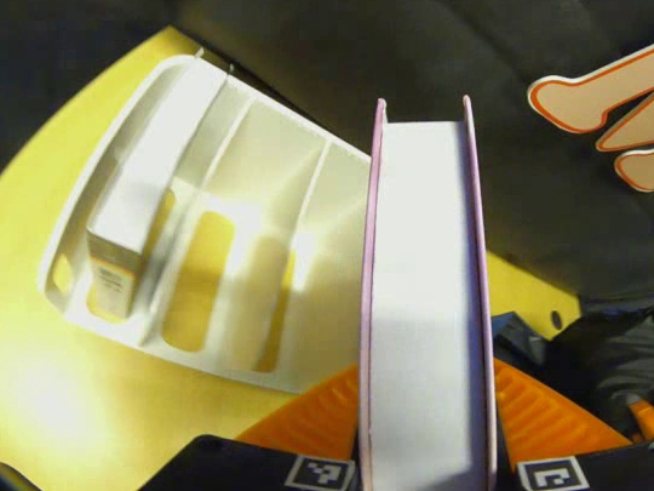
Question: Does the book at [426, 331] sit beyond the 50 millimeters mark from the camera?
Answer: yes

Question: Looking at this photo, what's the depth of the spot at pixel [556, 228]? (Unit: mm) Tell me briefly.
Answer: About 548 millimeters from the camera.

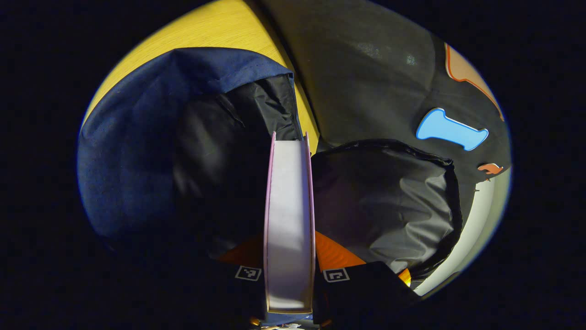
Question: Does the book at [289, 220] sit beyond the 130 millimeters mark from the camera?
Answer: no

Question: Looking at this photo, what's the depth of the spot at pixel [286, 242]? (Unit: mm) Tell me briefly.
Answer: About 87 millimeters from the camera.

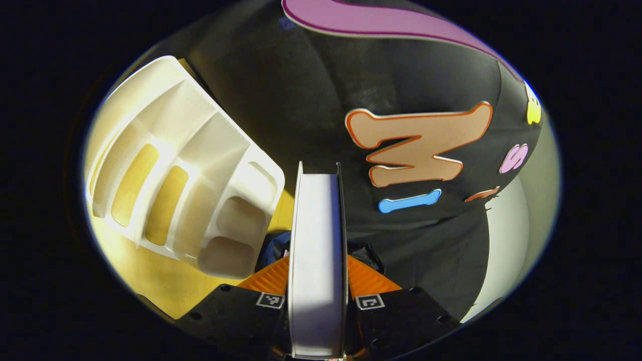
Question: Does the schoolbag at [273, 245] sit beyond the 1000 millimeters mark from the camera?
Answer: no

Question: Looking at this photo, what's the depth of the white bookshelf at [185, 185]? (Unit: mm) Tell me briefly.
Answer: About 254 millimeters from the camera.

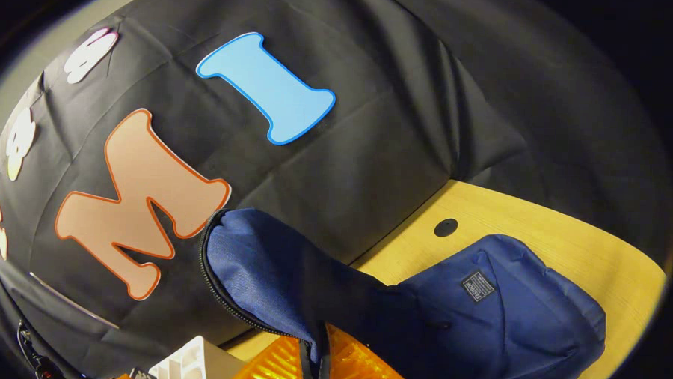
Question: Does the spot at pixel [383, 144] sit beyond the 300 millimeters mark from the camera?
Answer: yes

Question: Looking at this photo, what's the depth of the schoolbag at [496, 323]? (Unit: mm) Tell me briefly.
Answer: About 196 millimeters from the camera.

